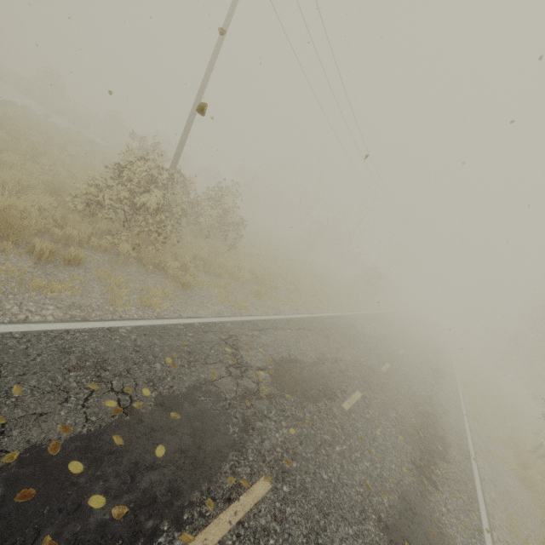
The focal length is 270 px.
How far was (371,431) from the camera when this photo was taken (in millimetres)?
6621

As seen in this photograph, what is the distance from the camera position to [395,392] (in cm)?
968

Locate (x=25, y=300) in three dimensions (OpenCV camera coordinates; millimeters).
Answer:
(-4195, 471, 4637)

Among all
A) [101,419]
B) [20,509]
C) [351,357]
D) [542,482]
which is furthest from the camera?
[542,482]

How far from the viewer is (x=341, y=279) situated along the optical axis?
2891 centimetres

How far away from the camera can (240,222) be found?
14492 mm

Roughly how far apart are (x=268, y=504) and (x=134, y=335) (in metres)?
3.47

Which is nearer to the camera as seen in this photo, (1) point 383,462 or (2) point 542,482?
(1) point 383,462

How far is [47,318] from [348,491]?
5795 millimetres

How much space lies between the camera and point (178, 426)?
12.8 feet

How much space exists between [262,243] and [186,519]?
18368 mm

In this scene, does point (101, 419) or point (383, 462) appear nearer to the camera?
point (101, 419)

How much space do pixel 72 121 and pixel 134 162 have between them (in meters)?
22.7

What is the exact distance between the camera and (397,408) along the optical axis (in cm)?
863

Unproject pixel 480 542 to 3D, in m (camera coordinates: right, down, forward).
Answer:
(4.23, 5.47, 5.54)

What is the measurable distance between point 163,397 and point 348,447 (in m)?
3.90

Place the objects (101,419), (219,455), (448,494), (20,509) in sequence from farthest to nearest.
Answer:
(448,494), (219,455), (101,419), (20,509)

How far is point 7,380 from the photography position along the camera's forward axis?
3227mm

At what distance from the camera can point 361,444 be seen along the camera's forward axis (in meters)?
5.91

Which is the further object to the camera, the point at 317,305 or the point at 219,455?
the point at 317,305

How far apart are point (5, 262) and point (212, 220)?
8628 millimetres

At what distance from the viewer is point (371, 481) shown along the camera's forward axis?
5.12 m
